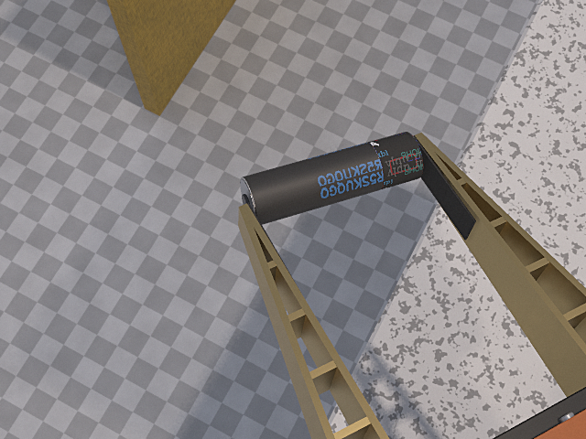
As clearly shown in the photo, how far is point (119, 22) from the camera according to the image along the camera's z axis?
1.164 meters

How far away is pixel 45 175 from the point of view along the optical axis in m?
1.377

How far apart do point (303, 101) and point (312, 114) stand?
0.103 ft

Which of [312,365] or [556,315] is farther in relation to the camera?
[312,365]

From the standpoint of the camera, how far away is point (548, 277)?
276 mm

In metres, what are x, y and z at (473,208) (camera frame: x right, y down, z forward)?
(0.063, -0.004, 0.281)

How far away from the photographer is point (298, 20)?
148.8cm

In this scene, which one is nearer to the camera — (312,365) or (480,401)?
(480,401)

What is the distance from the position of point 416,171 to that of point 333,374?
0.279 ft

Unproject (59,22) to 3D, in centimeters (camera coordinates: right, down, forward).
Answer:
(-42.7, -36.2, 148.4)

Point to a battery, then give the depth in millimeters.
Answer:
(332, 177), 285 millimeters

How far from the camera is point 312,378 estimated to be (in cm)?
24.4

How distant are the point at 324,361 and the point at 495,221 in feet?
0.254

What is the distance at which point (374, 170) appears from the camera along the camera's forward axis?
0.948 ft

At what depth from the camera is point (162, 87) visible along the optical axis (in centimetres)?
136.5

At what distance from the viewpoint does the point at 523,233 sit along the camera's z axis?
276mm

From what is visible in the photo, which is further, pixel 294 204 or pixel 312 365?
pixel 312 365
